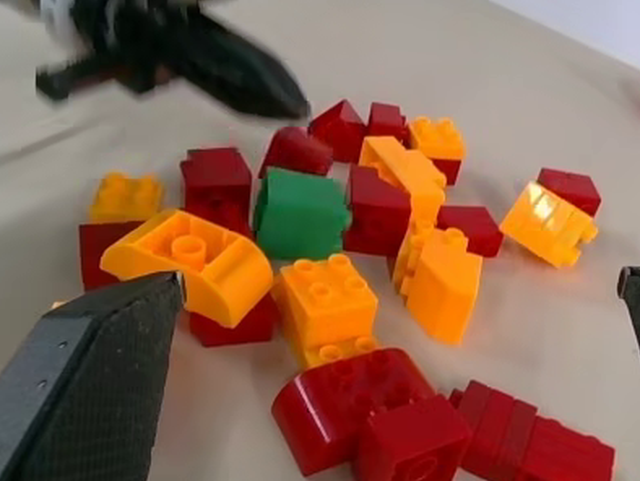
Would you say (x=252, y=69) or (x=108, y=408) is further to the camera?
(x=252, y=69)

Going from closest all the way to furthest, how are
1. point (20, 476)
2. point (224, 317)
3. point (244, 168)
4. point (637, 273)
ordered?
point (20, 476), point (637, 273), point (224, 317), point (244, 168)

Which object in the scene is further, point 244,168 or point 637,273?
point 244,168

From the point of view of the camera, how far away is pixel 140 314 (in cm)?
8.7

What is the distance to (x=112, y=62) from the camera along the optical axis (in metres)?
0.269

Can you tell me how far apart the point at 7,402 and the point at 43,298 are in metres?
0.223

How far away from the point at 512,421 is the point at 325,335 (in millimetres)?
76

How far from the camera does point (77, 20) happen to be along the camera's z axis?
268 millimetres

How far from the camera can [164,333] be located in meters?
0.097

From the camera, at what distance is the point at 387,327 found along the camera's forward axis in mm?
281

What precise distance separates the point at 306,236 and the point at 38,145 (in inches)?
6.80

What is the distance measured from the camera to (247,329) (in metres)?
0.255

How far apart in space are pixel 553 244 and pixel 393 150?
0.098 metres

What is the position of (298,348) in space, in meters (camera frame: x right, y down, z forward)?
(-0.008, 0.042, 0.251)

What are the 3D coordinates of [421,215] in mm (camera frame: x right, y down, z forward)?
(52, -13, 323)

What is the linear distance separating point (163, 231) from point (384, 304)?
0.340ft

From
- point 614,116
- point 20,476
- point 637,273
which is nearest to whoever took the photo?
point 20,476

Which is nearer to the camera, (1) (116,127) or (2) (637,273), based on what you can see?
(2) (637,273)

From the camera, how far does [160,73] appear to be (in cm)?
28.0

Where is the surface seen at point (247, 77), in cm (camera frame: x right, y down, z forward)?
(-2.9, -6.5, 26.1)

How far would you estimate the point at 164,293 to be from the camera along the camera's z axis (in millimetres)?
97

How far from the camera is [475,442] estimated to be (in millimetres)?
216

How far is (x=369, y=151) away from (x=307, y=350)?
0.462ft
